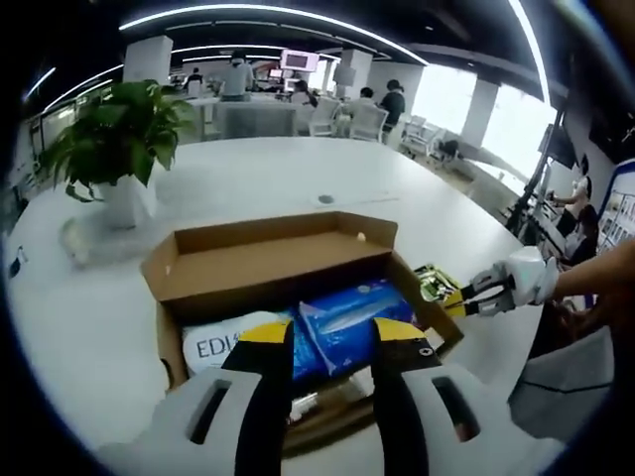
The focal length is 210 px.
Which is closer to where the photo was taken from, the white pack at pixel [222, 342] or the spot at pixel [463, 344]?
the white pack at pixel [222, 342]
